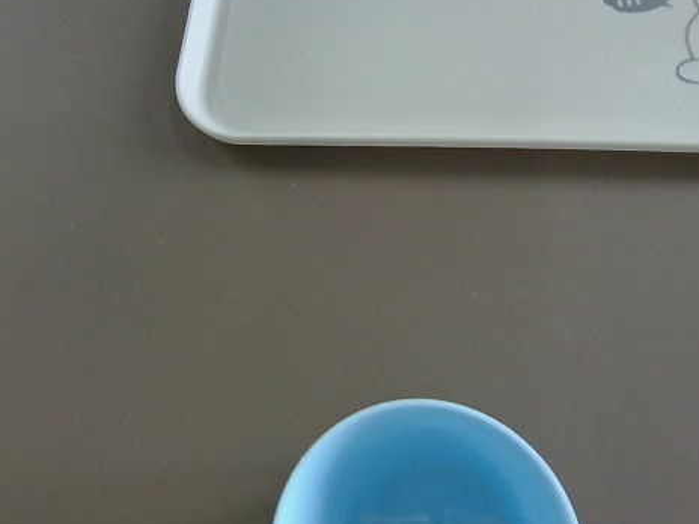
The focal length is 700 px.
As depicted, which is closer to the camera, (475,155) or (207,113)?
(475,155)

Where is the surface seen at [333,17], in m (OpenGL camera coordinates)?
(-0.007, 0.116, -0.325)

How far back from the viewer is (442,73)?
1.010ft

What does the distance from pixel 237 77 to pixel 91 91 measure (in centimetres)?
7.5

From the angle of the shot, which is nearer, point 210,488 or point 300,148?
point 210,488

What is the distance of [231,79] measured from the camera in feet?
1.06

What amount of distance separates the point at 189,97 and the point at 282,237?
0.08m

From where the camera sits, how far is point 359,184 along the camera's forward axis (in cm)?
29.9

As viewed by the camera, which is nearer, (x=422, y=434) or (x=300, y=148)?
(x=422, y=434)

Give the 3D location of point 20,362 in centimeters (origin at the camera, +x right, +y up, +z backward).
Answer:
(-14.1, -4.3, -29.8)

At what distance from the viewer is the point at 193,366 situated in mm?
286

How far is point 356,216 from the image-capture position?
29.5 cm

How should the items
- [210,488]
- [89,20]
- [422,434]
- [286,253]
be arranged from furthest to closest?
[89,20] > [286,253] > [210,488] > [422,434]

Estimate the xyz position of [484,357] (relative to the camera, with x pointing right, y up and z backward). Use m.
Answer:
(0.052, -0.037, -0.270)

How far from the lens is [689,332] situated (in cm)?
26.2

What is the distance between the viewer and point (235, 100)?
0.32m

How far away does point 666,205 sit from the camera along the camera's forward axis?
0.28 meters

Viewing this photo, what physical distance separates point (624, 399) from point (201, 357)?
164mm

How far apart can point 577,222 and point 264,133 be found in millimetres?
138

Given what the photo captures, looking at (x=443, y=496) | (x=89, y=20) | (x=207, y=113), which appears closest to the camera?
(x=443, y=496)

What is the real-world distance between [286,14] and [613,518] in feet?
0.84

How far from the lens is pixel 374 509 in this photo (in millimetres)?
244

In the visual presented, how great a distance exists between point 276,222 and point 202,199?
3.7cm
